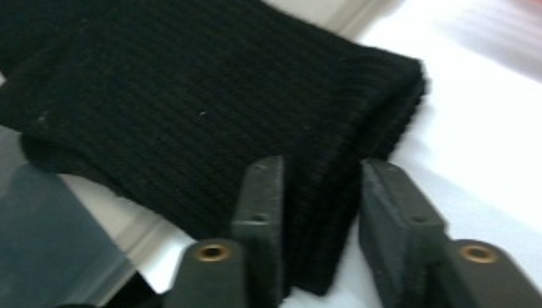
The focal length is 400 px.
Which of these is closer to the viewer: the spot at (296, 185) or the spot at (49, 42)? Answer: the spot at (296, 185)
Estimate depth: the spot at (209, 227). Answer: about 96 mm
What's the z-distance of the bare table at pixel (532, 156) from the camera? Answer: about 104 mm
